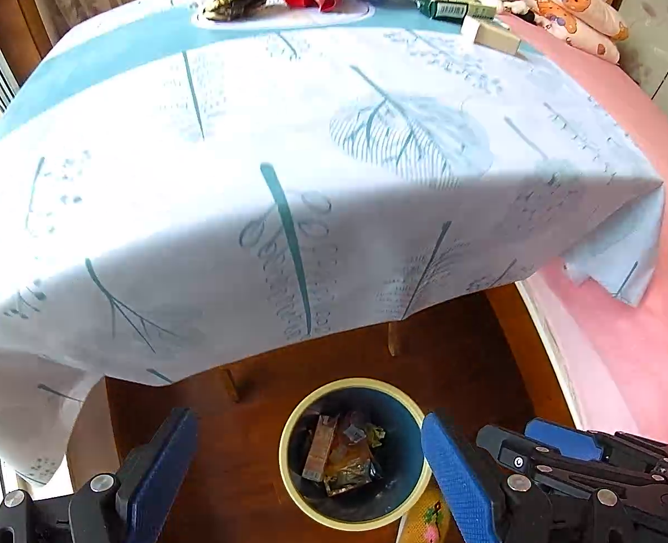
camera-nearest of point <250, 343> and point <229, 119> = Point <229, 119>.
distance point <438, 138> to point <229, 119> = 0.117 m.
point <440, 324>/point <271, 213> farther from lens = Point <440, 324>.
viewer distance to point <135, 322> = 0.162 m.
